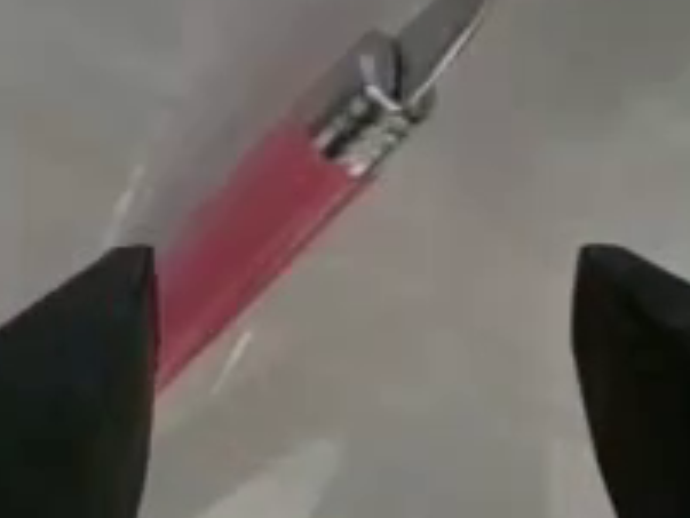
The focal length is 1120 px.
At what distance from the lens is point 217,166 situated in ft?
0.441

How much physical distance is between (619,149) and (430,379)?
4.5 cm

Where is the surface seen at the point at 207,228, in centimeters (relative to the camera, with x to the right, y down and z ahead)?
(-1.7, -0.4, 13.5)

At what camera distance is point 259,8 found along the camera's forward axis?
0.389 ft

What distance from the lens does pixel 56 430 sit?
7.1 cm

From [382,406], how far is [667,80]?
6.3cm

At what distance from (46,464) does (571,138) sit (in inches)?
2.95

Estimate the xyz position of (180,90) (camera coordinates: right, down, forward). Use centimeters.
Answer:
(-1.9, -2.0, 12.7)

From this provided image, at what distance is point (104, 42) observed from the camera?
12.4cm

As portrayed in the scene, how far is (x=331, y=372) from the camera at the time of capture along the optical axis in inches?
6.15

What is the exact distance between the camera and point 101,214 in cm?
14.2

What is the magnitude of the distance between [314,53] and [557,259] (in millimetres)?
40

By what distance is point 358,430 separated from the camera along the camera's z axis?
6.42 inches

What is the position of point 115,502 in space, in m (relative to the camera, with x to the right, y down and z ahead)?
(-0.018, 0.019, 0.090)

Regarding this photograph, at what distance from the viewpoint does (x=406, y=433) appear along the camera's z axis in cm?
16.2

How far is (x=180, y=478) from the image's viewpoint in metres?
0.177
